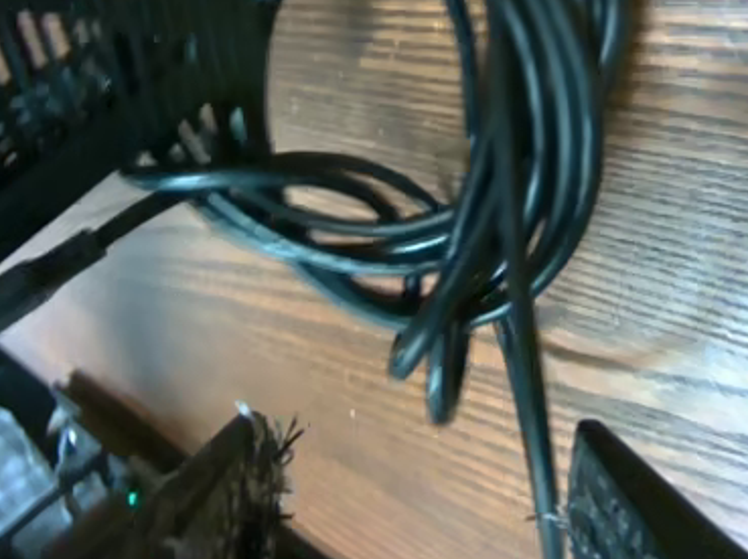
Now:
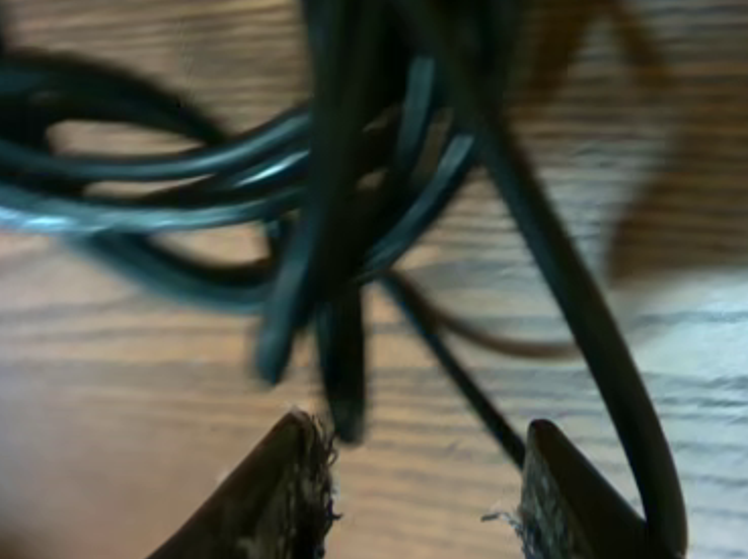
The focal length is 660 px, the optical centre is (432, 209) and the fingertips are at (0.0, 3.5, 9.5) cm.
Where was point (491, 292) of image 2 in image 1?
[574, 333]
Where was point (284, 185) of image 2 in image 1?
[426, 259]
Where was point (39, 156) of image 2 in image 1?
[281, 208]
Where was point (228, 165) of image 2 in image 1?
[393, 235]
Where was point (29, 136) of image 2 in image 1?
[276, 194]
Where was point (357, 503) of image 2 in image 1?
[451, 457]
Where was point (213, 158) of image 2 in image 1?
[386, 229]
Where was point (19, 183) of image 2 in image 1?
[269, 225]
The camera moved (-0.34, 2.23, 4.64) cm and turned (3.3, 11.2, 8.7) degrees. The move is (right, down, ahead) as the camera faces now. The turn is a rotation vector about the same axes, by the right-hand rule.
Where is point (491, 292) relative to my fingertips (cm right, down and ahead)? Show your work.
Match in image 1: (574, 333)
Lens distortion: small
With the camera's turn undone = (574, 333) rotated by (-3.3, -11.2, -8.7) degrees = (464, 356)
Disparity in y = 356 - 292 = 64 px
Pixels from centre = 356 - 209 = 147 px
Depth = (focal length * move down - pixels from centre * move ahead) / disparity = (660 * 2.23 - 147 * 4.64) / 64 = (1471.8 - 682.08) / 64 = 789.72 / 64 = 12.3 cm
Right of the camera = (x - centre x) * depth / focal length = (491 - 432) * 12.3 / 660 = 1.1 cm
Down from the camera = (y - centre y) * depth / focal length = (292 - 209) * 12.3 / 660 = 1.5 cm
Offset = (right, down, depth) - fingertips = (1.1, 1.5, 12.3) - (0.0, 3.5, 9.5) = (1.1, -2.0, 2.8) cm
Between the fingers? no
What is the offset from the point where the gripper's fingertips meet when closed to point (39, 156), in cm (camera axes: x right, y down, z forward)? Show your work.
Match in image 1: (281, 208)
Lens distortion: small
With the camera's turn undone = (281, 208) rotated by (-3.3, -11.2, -8.7) degrees = (142, 282)
Disparity in y = 282 - 156 = 126 px
Pixels from centre = 282 - 209 = 73 px
Depth = (focal length * move down - pixels from centre * move ahead) / disparity = (660 * 2.23 - 73 * 4.64) / 126 = (1471.8 - 338.72) / 126 = 1133.08 / 126 = 9.0 cm
Right of the camera = (x - centre x) * depth / focal length = (39 - 432) * 9.0 / 660 = -5.4 cm
Down from the camera = (y - centre y) * depth / focal length = (156 - 209) * 9.0 / 660 = -0.7 cm
Offset = (right, down, depth) - fingertips = (-5.4, -0.7, 9.0) - (0.0, 3.5, 9.5) = (-5.4, -4.2, -0.5) cm
Between the fingers? no
